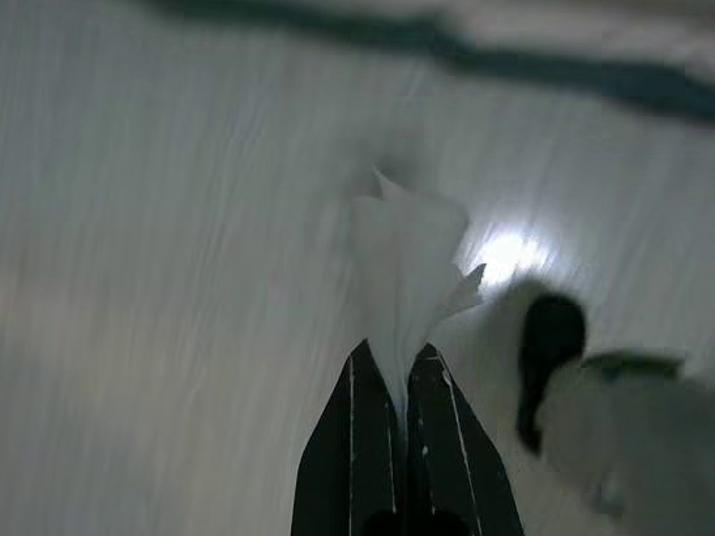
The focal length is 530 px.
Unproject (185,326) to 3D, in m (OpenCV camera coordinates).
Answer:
(-0.214, 0.073, 0.661)

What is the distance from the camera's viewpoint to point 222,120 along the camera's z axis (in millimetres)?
636

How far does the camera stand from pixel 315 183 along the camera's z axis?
62.6 centimetres

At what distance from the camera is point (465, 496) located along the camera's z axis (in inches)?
2.69

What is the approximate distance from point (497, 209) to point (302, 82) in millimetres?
269

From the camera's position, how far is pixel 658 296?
60.2 centimetres

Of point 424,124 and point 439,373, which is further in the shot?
point 424,124

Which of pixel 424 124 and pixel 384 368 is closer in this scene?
pixel 384 368

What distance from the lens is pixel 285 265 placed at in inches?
25.11

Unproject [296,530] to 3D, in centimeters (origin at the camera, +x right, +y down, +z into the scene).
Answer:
(-0.8, 3.3, 6.6)

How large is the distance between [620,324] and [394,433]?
609 millimetres

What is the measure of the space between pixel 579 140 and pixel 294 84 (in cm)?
33.0

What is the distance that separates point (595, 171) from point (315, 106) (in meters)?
0.326

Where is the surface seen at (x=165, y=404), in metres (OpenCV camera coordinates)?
(-0.247, 0.176, 0.677)

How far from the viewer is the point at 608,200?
1.972 ft

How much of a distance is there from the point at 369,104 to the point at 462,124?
0.107 m

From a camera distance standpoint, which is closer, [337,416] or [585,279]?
[337,416]

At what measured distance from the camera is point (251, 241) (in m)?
0.641

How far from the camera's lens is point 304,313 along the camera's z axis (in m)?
0.640

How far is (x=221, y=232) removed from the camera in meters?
0.644

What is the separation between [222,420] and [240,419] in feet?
0.081
